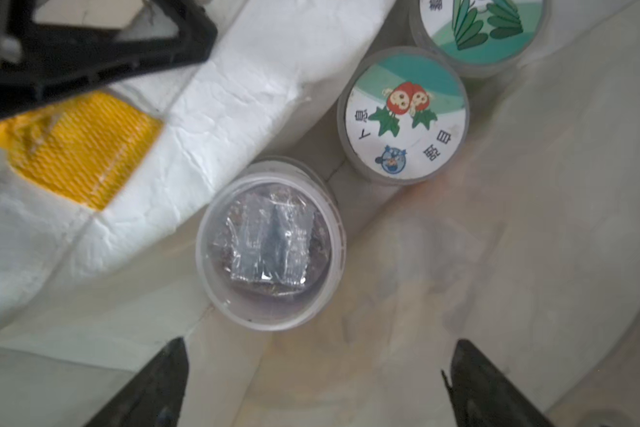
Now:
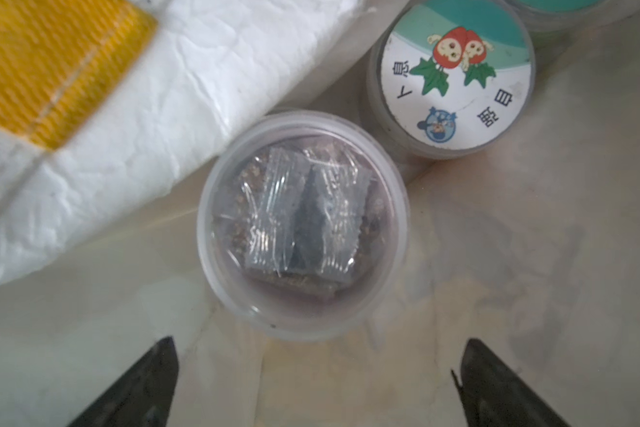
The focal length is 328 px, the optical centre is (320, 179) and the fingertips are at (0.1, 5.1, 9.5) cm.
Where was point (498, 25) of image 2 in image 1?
[438, 78]
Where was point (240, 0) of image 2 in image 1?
[218, 100]
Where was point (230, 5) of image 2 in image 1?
[210, 104]
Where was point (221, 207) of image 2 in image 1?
[212, 238]
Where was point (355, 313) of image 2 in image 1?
[308, 308]
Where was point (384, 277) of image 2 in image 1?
[326, 281]
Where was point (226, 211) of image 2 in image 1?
[216, 240]
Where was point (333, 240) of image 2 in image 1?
[292, 257]
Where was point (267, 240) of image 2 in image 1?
[245, 260]
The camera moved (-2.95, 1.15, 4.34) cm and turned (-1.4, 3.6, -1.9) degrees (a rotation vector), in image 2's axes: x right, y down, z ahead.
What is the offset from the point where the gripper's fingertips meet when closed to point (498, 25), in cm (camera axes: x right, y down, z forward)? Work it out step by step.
Same point in image 1: (438, 78)
Lens distortion: small
With the camera's turn undone = (438, 78) rotated by (1.4, -3.6, 1.9) degrees = (419, 75)
Parallax in x = 419 - 498 = -79 px
Pixels from centre = 419 - 320 = 99 px
Depth = (focal length * move right - pixels from centre * move ahead) / parallax = (328 * (-2.95) - 99 * 4.34) / (-79) = (-967.6 - 429.66) / (-79) = -1397.26 / (-79) = 17.7 cm
Right of the camera: about 9.6 cm
Down from the camera: about -7.8 cm
From the fingertips = (right, down, depth) - fingertips = (9.6, -7.8, 17.7) - (0.1, 5.1, 9.5) = (9.5, -12.9, 8.2) cm
Is that point where the fingertips would close? no
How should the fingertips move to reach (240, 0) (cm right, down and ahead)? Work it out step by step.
Same point in image 1: (218, 100)
Lens distortion: small
With the camera's turn undone = (218, 100) rotated by (1.4, -3.6, 1.9) degrees = (197, 86)
Parallax in y = 86 - 0 = 86 px
Pixels from centre = 86 - 179 = -93 px
Depth = (focal length * move down - pixels from centre * move ahead) / parallax = (328 * 1.15 - (-93) * 4.34) / 86 = (377.2 - (-403.62)) / 86 = 780.82 / 86 = 9.1 cm
Right of the camera: about -2.2 cm
Down from the camera: about -4.6 cm
From the fingertips = (right, down, depth) - fingertips = (-2.2, -4.6, 9.1) - (0.1, 5.1, 9.5) = (-2.3, -9.7, -0.4) cm
Is that point where the fingertips would close? no
